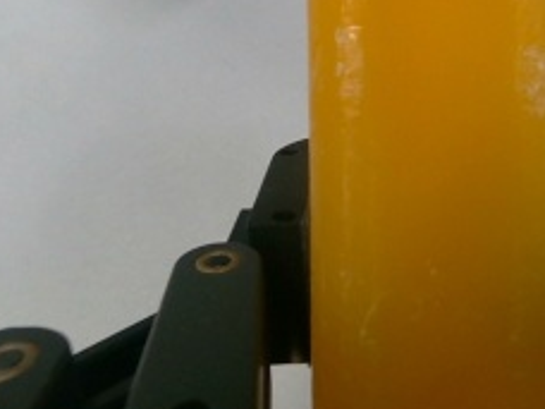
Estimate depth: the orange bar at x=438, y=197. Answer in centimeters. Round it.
7 centimeters.
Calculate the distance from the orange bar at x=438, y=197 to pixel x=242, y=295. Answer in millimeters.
30 millimeters.
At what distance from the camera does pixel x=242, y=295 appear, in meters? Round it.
0.07 meters.
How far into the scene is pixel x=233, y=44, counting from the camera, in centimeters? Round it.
21 centimeters.
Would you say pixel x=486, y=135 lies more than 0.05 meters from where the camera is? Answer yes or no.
Yes.
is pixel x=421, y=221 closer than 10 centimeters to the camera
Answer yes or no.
Yes.
